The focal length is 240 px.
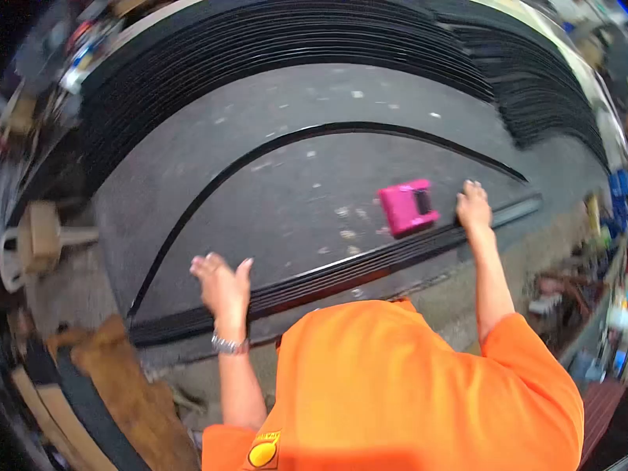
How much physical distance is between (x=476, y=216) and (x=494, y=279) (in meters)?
0.142

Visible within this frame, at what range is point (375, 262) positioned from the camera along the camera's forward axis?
19.45 inches

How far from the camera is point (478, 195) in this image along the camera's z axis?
47.4cm

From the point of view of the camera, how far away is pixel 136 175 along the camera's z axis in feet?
1.440

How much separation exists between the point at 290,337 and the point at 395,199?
347mm

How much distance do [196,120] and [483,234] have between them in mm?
666

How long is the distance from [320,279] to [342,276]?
0.045m

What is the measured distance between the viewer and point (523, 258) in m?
1.385

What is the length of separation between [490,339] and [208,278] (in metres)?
0.493

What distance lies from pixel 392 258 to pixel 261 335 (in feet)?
1.060

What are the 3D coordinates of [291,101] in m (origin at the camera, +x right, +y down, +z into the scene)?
(-0.057, -0.305, 0.489)

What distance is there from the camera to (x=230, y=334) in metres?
0.356

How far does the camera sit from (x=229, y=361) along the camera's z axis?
1.111 ft

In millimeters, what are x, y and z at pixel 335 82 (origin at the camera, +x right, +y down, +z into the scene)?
(43, -364, 491)

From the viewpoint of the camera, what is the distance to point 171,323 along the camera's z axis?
44.0cm

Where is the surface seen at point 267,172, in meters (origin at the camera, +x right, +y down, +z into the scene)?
(-0.100, -0.131, 0.492)

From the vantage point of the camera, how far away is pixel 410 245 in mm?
498

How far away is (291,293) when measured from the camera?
48.3cm
